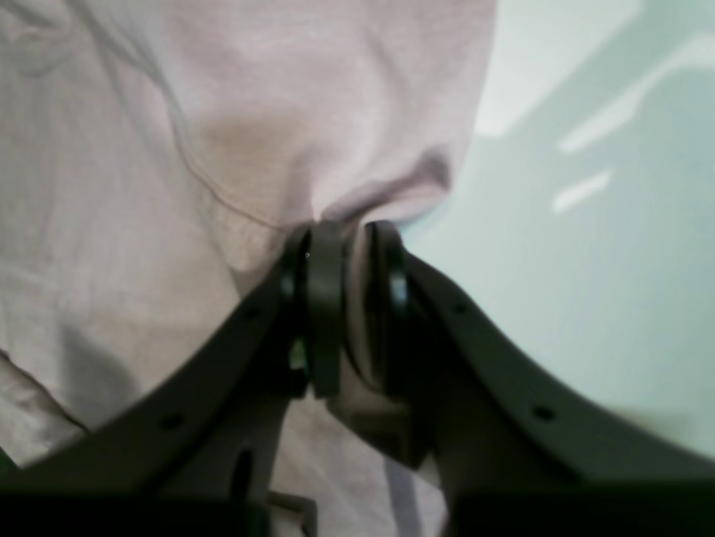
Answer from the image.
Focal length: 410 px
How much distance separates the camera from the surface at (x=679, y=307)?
It's 9.3 cm away.

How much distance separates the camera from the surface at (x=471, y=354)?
It's 6.9 cm away.

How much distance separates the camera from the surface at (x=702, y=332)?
It's 9.2 cm away.

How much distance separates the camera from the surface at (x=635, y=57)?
It's 8.8 cm away.

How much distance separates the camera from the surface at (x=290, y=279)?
It's 9.4 cm away.

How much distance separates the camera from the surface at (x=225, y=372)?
It's 6.8 cm away.

